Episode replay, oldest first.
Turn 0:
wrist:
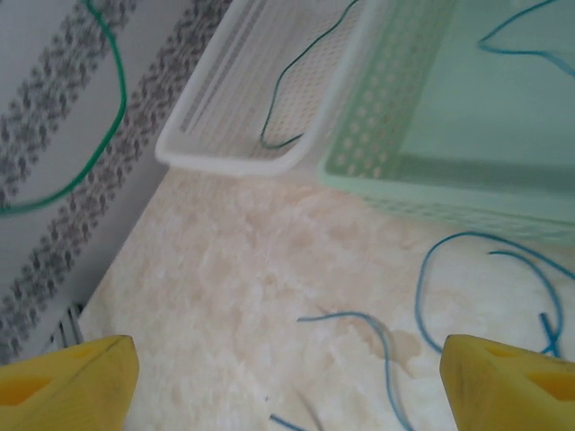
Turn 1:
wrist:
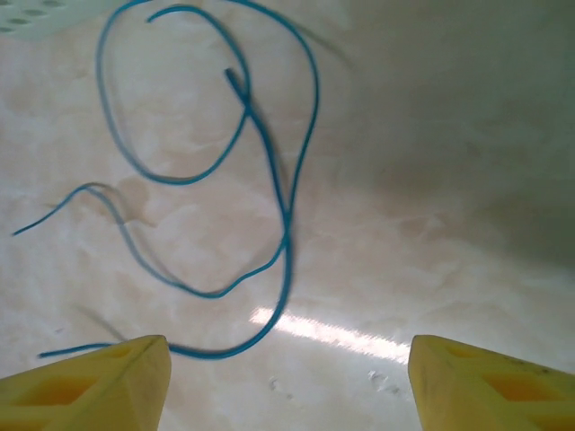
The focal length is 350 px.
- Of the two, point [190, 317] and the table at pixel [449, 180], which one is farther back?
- point [190, 317]
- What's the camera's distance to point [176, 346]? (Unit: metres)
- approximately 0.197m
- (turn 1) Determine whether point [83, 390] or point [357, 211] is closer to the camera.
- point [83, 390]
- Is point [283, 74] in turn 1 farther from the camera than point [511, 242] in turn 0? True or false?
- false
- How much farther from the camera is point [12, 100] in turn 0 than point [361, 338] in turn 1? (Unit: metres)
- 0.378m
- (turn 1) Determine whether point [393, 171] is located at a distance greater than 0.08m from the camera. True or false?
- true
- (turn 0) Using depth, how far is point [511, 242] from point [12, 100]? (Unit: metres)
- approximately 0.664m
